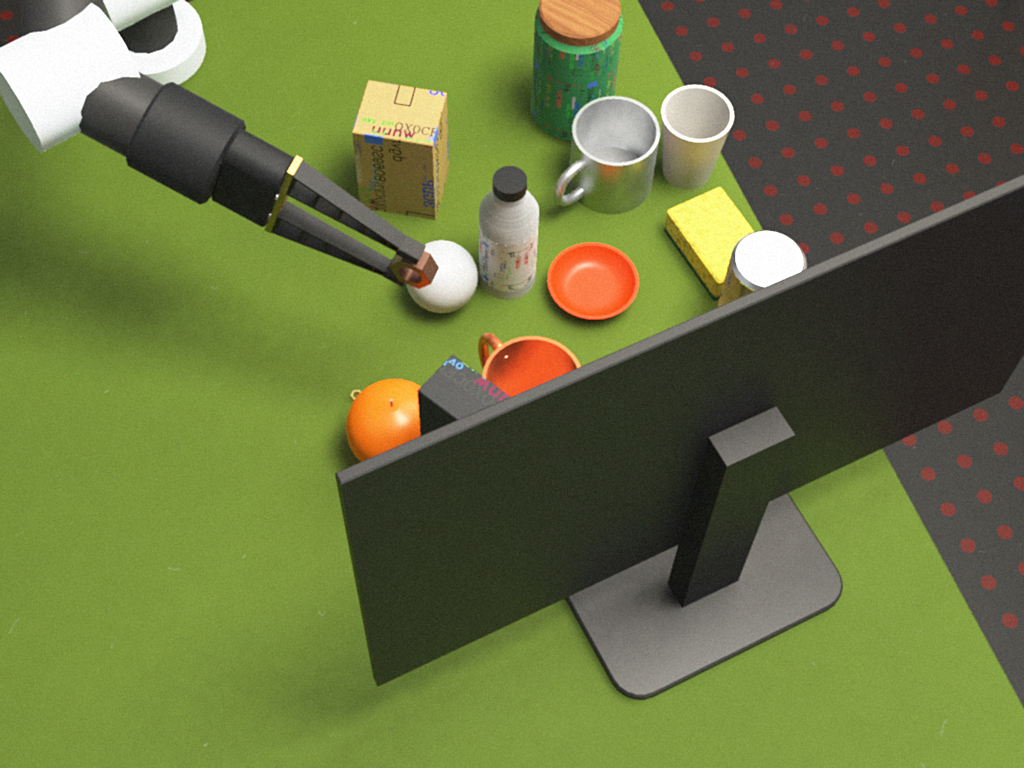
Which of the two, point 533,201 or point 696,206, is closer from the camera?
point 533,201

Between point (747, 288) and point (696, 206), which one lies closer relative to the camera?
point (747, 288)

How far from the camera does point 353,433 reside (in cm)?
131.2

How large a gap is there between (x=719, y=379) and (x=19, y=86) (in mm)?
567

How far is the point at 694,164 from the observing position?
1.470m

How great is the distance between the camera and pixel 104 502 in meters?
1.339

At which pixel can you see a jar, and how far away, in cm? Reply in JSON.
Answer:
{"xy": [573, 59], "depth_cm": 143.0}

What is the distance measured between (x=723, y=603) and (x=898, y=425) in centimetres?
20.8

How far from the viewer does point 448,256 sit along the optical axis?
4.566 ft

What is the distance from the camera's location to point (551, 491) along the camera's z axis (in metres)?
1.015

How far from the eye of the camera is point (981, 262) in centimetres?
104.2

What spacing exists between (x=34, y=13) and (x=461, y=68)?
51.6cm

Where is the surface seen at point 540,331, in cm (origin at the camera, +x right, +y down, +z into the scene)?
(2.7, -4.9, 143.2)

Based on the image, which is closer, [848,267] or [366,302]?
[848,267]

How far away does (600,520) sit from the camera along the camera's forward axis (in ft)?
3.622

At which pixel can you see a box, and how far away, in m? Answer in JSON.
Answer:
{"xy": [401, 149], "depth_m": 1.402}

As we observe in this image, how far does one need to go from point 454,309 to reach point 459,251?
5.4 centimetres

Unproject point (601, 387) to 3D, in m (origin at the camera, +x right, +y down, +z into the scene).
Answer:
(0.053, 0.002, 0.918)

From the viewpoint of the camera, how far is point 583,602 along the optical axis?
1291mm
